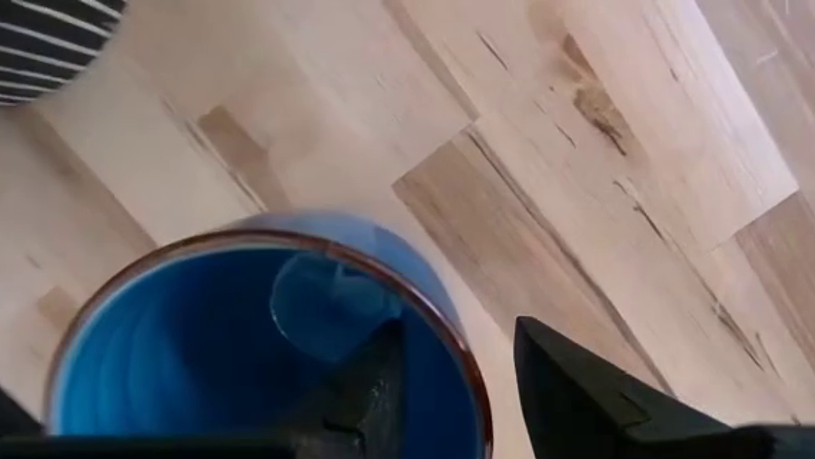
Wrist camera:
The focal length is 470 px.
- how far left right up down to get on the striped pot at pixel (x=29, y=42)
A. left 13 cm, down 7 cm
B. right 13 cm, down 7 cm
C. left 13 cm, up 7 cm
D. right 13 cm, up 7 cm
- C.
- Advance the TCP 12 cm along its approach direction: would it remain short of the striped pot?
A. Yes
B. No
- B.
